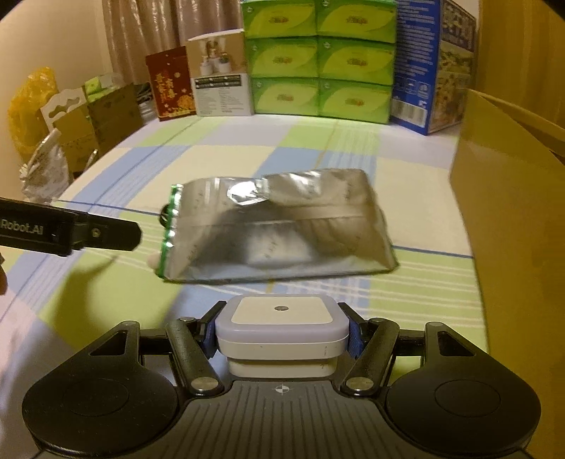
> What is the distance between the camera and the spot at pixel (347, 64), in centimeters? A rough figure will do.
That's 35 cm.
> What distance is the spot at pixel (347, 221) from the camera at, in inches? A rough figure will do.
7 in, roughly.
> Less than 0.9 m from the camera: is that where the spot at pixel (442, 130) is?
Yes
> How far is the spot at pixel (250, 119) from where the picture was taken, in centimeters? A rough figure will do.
Estimated at 45 cm.
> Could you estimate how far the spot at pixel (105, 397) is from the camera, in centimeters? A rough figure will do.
4 cm from the camera.
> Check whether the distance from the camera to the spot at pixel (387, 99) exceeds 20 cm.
Yes
